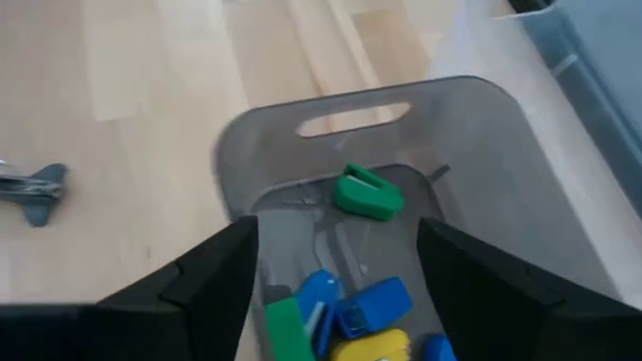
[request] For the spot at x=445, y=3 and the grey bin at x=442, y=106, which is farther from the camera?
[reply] The spot at x=445, y=3.
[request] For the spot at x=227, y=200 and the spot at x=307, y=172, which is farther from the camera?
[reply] The spot at x=307, y=172.
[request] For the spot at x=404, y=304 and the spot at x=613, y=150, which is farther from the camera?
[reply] The spot at x=613, y=150.
